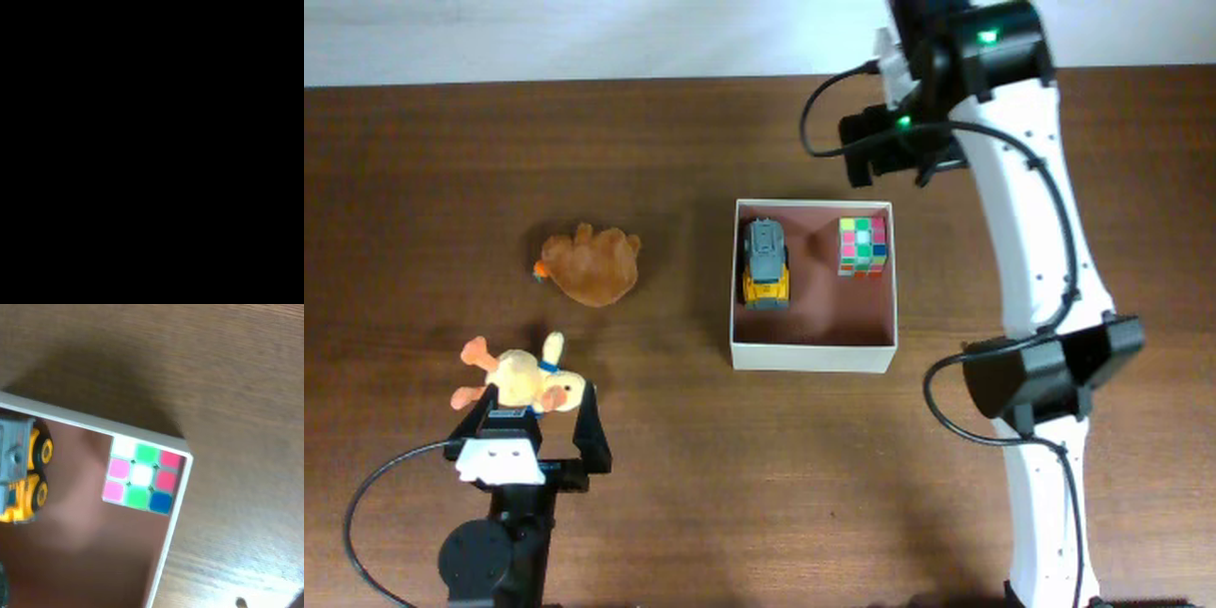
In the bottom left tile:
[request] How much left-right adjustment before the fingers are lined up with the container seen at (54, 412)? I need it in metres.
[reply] Left 0.078 m
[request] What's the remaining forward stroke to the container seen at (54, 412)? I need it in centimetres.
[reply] 16.7 cm
